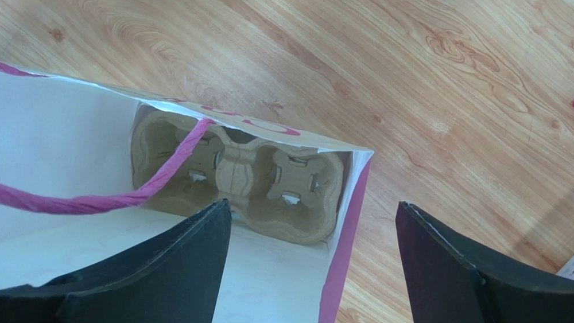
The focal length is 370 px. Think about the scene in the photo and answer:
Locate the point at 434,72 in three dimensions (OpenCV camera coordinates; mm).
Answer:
(156, -94, 380)

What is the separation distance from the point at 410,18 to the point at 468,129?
0.13 m

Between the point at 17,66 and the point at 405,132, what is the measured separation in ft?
1.49

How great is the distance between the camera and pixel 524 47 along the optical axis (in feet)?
1.20

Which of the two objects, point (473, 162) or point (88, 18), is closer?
point (473, 162)

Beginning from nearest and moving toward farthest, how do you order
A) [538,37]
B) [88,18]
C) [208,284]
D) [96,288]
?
1. [96,288]
2. [208,284]
3. [538,37]
4. [88,18]

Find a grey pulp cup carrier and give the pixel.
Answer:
[253,180]

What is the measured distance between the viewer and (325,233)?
0.38 metres

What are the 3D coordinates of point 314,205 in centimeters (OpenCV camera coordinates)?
(2.9, 4.5, 38.4)

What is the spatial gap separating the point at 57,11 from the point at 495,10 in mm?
482

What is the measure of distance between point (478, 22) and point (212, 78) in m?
0.29

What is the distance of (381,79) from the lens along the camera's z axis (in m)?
0.39

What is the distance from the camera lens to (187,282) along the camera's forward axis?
0.10m

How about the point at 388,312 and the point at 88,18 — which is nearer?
the point at 388,312

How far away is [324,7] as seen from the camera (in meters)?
0.39

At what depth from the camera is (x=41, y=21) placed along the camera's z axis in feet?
1.45

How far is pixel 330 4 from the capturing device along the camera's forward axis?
1.287 feet

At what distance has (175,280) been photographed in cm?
9.5
